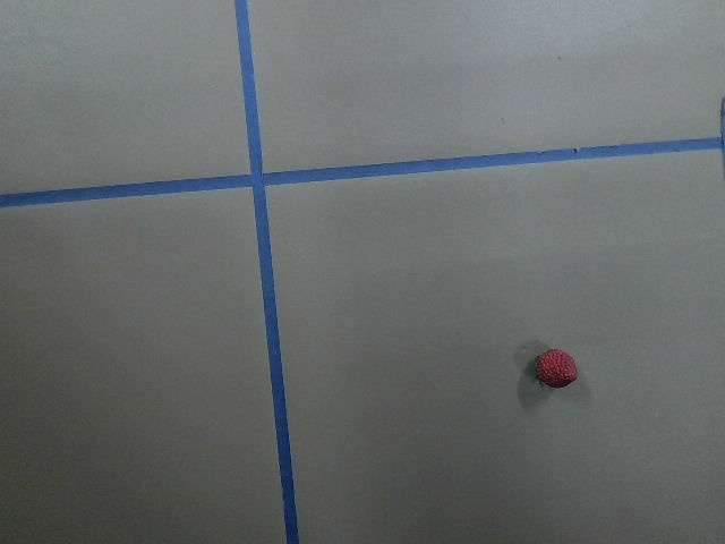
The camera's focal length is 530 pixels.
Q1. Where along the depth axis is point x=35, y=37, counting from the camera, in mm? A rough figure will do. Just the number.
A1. 415

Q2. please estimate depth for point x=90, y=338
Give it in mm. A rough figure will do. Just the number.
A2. 418

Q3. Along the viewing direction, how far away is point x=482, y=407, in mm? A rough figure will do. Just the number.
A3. 439

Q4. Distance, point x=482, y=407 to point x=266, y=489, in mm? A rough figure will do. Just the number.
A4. 188

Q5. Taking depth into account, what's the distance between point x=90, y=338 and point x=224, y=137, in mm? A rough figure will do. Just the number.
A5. 192

